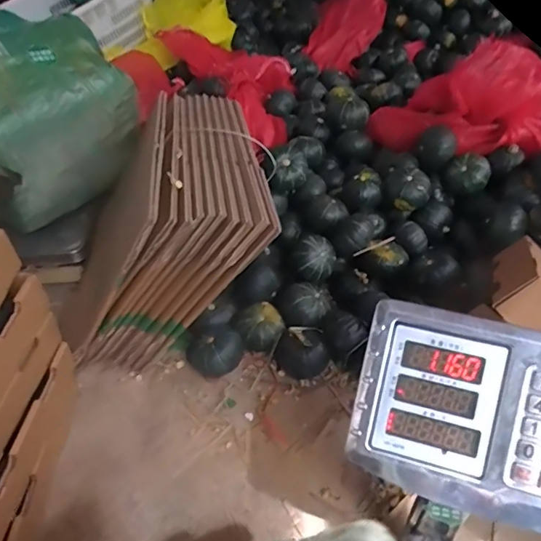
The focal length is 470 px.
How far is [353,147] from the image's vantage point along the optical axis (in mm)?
1183

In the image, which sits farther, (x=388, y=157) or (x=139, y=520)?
(x=388, y=157)

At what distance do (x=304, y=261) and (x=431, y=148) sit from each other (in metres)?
0.417

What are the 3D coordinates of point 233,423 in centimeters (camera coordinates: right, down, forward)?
(-6.3, 26.0, 78.3)

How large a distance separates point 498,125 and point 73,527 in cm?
109.8

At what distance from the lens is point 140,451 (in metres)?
0.748

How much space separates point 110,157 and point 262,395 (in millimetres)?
648

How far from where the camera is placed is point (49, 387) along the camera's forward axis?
2.290 feet

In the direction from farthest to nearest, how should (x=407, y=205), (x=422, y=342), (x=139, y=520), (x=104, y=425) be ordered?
(x=407, y=205) > (x=104, y=425) > (x=139, y=520) > (x=422, y=342)

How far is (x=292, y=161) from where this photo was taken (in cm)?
104.5

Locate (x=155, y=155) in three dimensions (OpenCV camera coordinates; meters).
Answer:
(-0.189, -0.188, 0.783)

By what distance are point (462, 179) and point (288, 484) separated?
71.9cm

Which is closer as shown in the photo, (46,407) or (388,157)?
(46,407)

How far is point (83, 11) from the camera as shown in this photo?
1.674m

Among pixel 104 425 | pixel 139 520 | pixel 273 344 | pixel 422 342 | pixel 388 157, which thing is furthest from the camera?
pixel 388 157

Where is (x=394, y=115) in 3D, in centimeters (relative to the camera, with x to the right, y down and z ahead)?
(32.0, -39.7, 122.1)

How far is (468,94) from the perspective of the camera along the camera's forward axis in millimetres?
1048

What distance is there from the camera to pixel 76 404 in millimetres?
780

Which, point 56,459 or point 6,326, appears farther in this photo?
point 56,459

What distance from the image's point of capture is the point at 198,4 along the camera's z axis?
5.625 ft

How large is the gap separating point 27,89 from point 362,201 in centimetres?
67.8

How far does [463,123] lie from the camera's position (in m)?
1.071

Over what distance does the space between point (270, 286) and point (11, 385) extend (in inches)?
18.98
